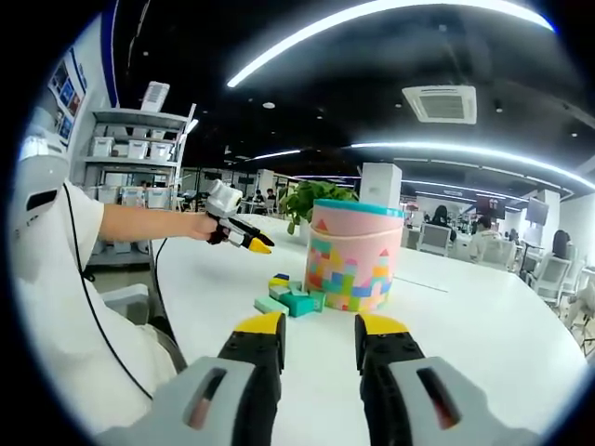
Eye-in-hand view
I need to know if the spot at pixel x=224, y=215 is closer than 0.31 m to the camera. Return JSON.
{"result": false}
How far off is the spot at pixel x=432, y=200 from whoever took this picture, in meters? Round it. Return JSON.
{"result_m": 5.1}
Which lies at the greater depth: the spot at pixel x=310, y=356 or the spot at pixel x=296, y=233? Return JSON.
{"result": "spot at pixel x=296, y=233"}
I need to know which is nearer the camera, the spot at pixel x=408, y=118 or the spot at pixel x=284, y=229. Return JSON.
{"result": "spot at pixel x=284, y=229"}
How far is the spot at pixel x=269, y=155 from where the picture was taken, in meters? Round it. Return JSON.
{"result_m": 5.5}
